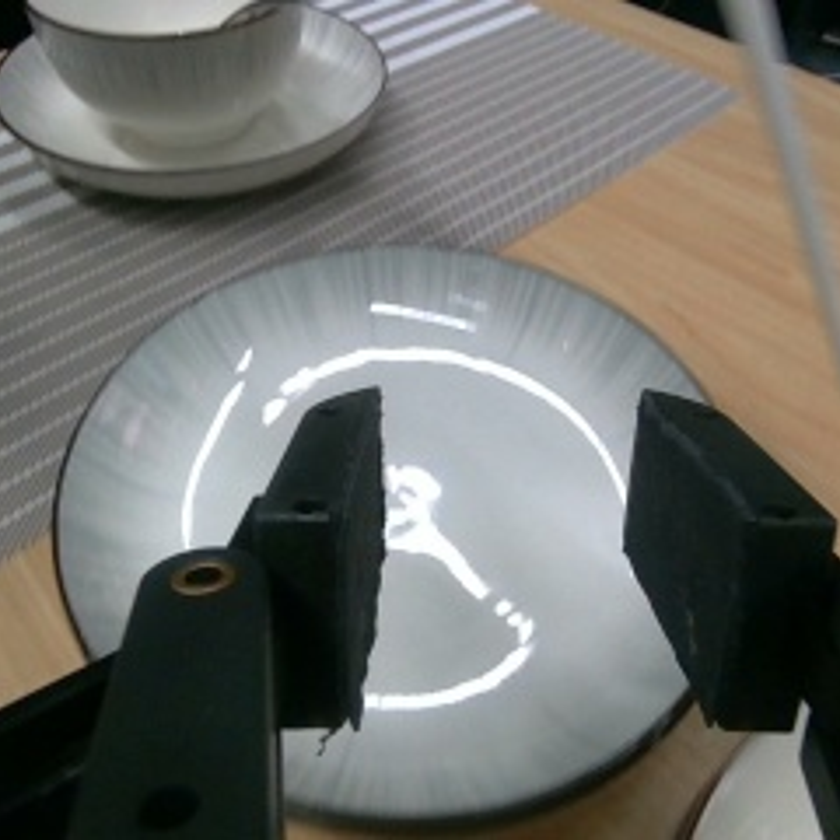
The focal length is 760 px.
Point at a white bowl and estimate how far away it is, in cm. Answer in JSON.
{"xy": [173, 78], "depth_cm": 29.9}
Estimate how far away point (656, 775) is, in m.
0.189
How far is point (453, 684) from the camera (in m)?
0.195
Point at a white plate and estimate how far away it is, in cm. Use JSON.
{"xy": [761, 806], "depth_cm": 11.6}
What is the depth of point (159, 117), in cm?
31.7
